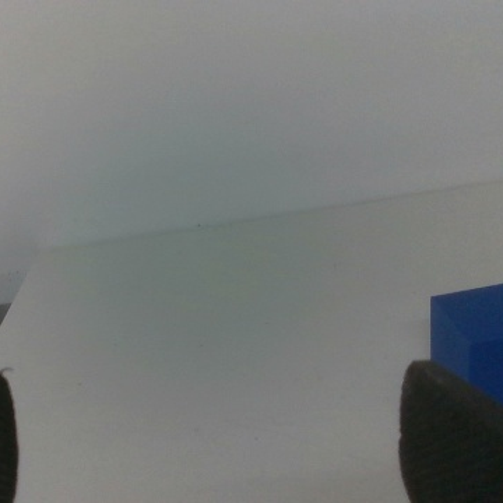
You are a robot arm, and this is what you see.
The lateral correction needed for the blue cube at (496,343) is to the right.
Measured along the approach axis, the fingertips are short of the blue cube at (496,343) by 19.0 cm.
